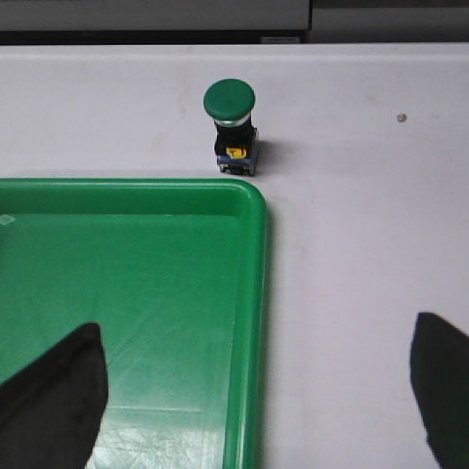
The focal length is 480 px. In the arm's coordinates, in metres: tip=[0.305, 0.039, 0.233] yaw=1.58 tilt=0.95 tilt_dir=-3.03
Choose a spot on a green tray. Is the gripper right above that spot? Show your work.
Green tray: at (153, 259)
Where the gripper would land: (319, 464)
Offset right in the image: about -0.113 m
Offset up in the image: about 0.146 m
Image right, in the arm's axes = (cos(yaw), sin(yaw)) = (cos(1.58), sin(1.58)) = (-0.009, 1.000)
Image up, in the arm's axes = (-sin(yaw), cos(yaw)) = (-1.000, -0.009)
Move = offset right * image right + offset up * image up = -0.113 * (-0.009, 1.000) + 0.146 * (-1.000, -0.009) = (-0.145, -0.114) m
New position = tip + move = (0.305, 0.039) + (-0.145, -0.114) = (0.160, -0.075) m
Distance to move = sqrt((-0.145)^2 + (-0.114)^2) = 0.184 m
Lined up (within 0.02 m)? 0.184 >= 0.02, so no
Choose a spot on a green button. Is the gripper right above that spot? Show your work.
Green button: at (230, 98)
Where the gripper would land: (319, 464)
Offset right in the image: about -0.036 m
Offset up in the image: about 0.229 m
Image right, in the arm's axes = (cos(yaw), sin(yaw)) = (cos(1.58), sin(1.58)) = (-0.009, 1.000)
Image up, in the arm's axes = (-sin(yaw), cos(yaw)) = (-1.000, -0.009)
Move = offset right * image right + offset up * image up = -0.036 * (-0.009, 1.000) + 0.229 * (-1.000, -0.009) = (-0.229, -0.038) m
New position = tip + move = (0.305, 0.039) + (-0.229, -0.038) = (0.076, 0.001) m
Distance to move = sqrt((-0.229)^2 + (-0.038)^2) = 0.232 m
Lined up (within 0.02 m)? 0.232 >= 0.02, so no
